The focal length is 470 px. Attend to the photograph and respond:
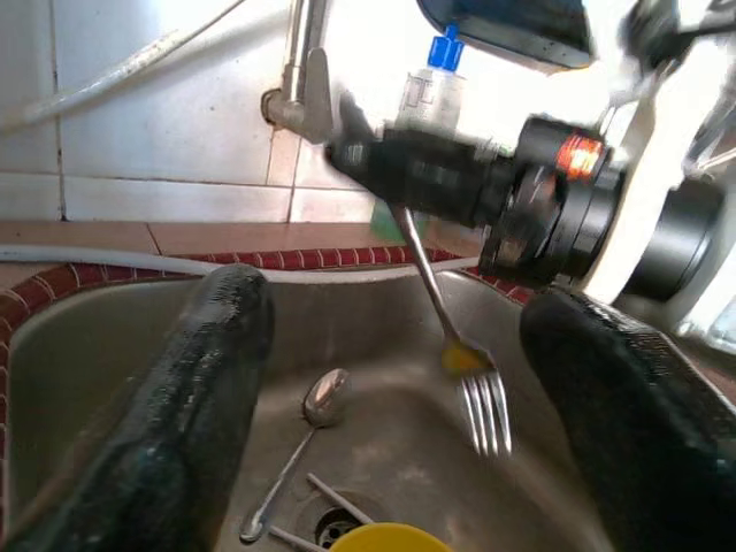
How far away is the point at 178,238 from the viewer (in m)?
0.386

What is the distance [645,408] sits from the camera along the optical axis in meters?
0.065

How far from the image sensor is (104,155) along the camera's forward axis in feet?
1.165

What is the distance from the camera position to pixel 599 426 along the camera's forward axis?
0.073m

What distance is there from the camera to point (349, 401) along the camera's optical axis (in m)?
0.480

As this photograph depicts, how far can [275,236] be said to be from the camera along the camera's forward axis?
43.8 centimetres

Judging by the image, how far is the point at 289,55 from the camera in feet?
1.274

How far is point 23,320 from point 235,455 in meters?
0.259

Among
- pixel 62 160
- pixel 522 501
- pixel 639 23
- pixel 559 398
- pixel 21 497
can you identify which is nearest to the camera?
pixel 559 398

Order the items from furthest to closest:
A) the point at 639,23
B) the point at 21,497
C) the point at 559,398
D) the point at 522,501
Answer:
the point at 522,501 → the point at 21,497 → the point at 639,23 → the point at 559,398

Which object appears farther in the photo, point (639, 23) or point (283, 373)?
point (283, 373)

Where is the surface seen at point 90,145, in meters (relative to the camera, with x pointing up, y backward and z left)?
(0.098, -0.346, 0.214)

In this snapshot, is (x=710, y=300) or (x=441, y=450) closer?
(x=710, y=300)

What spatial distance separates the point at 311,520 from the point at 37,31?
39.9cm

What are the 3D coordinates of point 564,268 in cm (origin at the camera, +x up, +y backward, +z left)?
(0.2, -14.1, -5.9)

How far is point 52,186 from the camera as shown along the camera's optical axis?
344 millimetres

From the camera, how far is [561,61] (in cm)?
52.2

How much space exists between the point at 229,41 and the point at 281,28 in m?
0.047

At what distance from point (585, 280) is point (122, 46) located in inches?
13.90

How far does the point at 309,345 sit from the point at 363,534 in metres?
0.179

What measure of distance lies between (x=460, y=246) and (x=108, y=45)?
1.272ft

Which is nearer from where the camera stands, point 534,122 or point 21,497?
point 534,122

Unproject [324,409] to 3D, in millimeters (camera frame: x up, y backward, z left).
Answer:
(-135, -456, 47)
